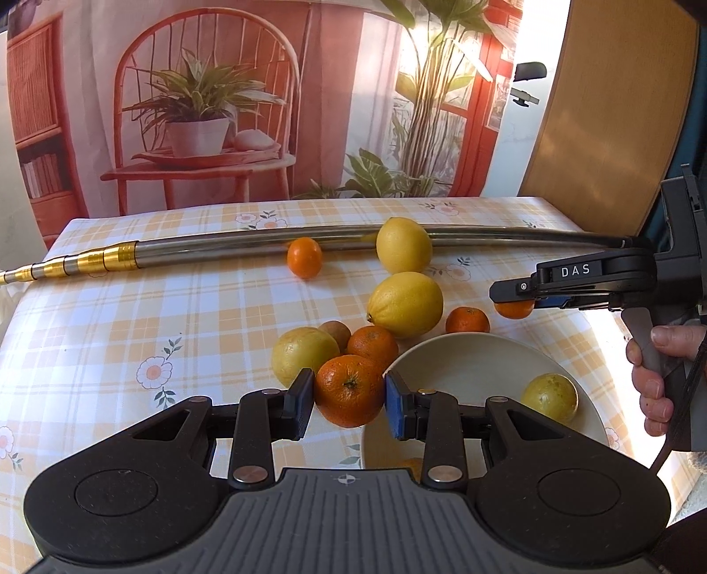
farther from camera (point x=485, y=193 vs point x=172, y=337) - Point x=485, y=193.
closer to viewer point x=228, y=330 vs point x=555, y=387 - Point x=555, y=387.
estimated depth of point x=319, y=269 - 31.6 cm.
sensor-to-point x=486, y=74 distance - 59.5 cm.
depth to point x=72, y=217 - 59.8 cm.
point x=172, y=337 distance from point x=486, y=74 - 80.9 cm.
